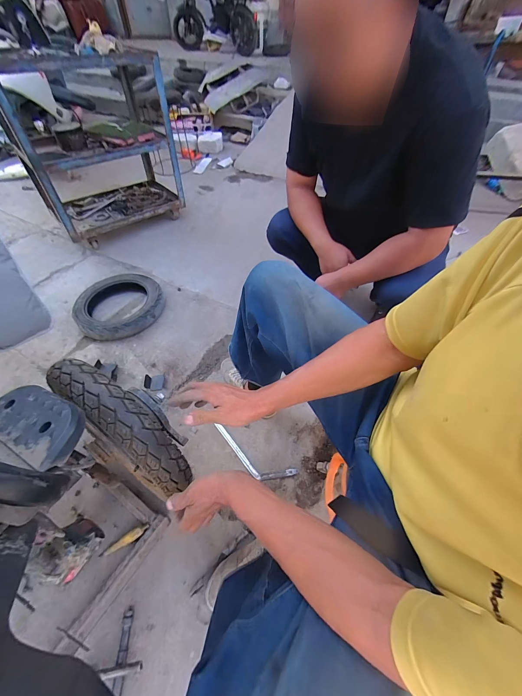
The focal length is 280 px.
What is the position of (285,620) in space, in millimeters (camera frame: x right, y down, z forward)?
(29, 313, 320)

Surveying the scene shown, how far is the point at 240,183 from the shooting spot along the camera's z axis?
225.1 centimetres

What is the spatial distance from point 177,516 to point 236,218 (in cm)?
197.2

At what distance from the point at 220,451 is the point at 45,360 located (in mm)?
832

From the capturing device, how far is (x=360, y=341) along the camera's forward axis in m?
0.433

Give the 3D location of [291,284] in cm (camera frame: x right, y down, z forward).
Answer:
(5.8, -12.0, 52.9)

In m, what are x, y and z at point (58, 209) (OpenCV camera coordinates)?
(-0.997, -0.684, 1.372)

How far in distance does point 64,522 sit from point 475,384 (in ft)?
3.046

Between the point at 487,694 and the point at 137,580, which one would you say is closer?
the point at 487,694

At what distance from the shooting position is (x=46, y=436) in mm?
341

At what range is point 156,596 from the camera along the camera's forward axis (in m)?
0.634

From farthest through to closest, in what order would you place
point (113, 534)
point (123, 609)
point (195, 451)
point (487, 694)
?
point (195, 451), point (113, 534), point (123, 609), point (487, 694)

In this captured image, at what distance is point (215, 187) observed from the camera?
7.294ft

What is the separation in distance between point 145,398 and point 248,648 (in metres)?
0.448

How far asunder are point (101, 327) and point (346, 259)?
0.948m

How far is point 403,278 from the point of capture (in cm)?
76.4

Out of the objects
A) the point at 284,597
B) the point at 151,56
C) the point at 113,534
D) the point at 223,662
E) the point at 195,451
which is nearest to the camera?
the point at 223,662

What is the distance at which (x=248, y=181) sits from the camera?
227.4cm

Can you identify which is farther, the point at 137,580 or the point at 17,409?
the point at 137,580

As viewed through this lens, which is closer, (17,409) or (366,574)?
(366,574)

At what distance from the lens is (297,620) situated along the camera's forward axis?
0.318 metres

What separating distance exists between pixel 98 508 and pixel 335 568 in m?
0.706

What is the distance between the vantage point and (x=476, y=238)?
1.601 metres
